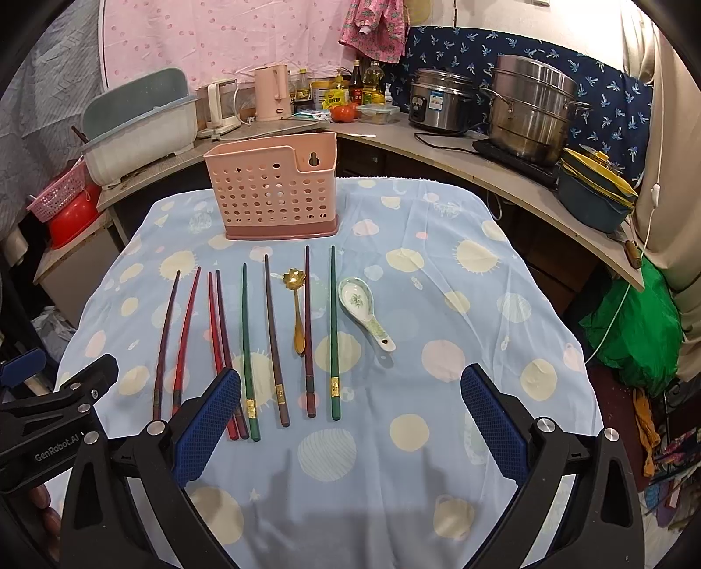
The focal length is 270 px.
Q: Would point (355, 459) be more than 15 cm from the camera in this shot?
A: Yep.
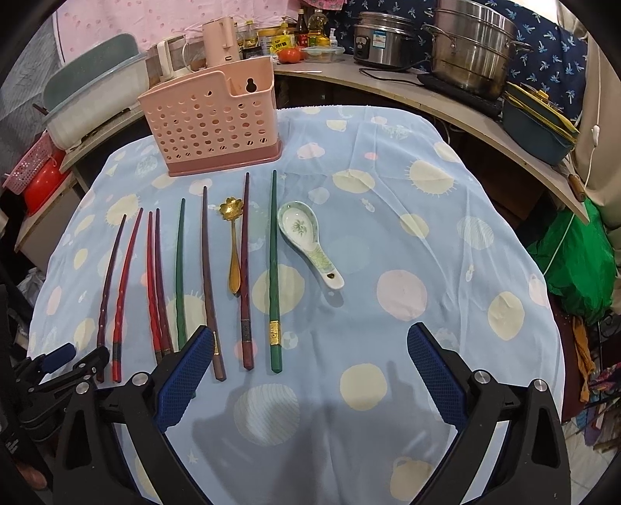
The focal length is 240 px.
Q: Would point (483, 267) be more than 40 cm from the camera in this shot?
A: Nope.
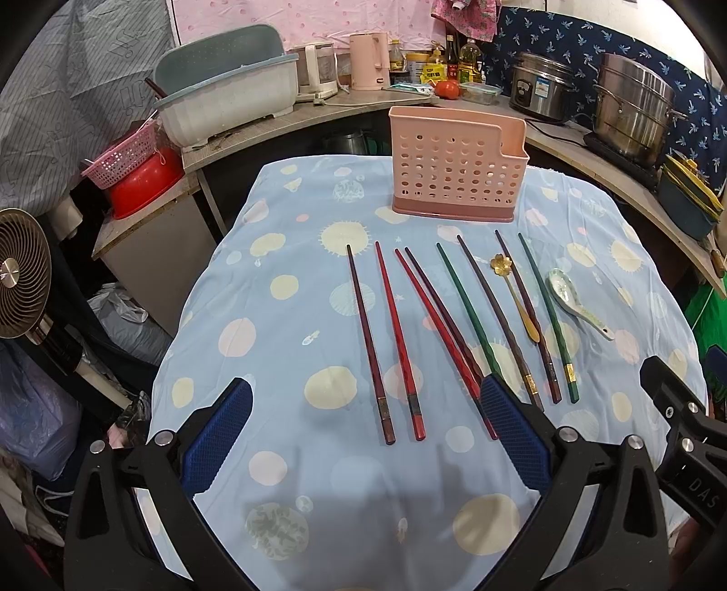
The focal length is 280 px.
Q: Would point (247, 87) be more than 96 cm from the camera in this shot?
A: Nope.
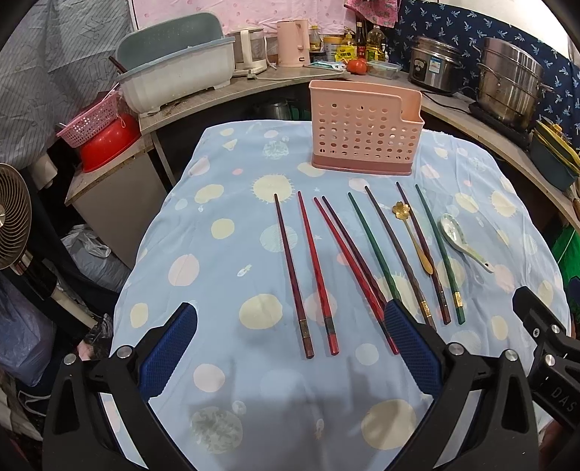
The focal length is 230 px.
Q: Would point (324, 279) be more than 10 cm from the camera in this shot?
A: Yep.
